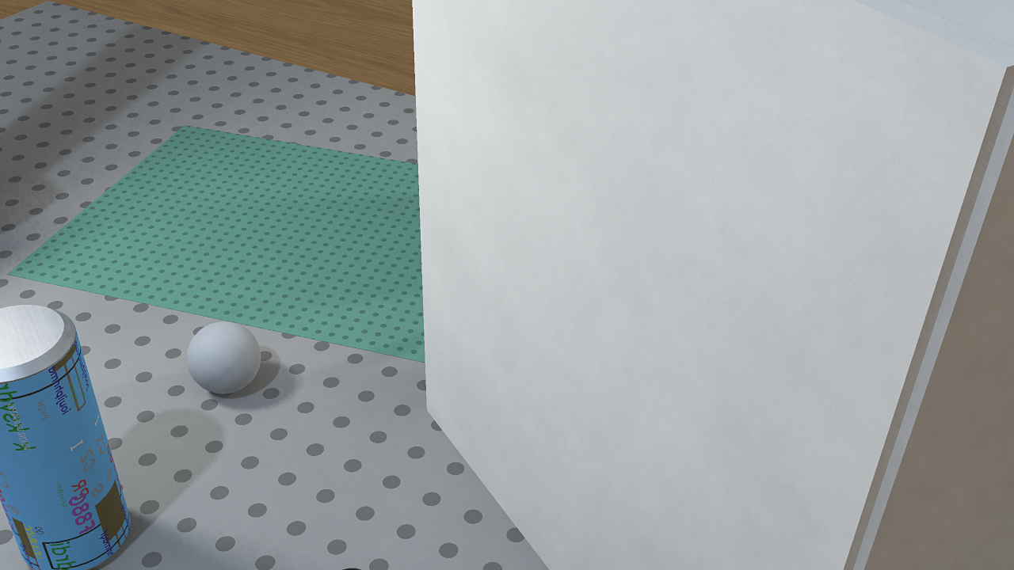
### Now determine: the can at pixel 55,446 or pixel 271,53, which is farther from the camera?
pixel 271,53

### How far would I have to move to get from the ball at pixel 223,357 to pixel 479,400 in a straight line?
161 mm

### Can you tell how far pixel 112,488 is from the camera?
508 mm

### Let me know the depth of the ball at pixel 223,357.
598 mm

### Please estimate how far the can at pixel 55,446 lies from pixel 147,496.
102 mm

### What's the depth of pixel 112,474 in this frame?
508 mm

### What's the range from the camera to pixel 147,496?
557 mm

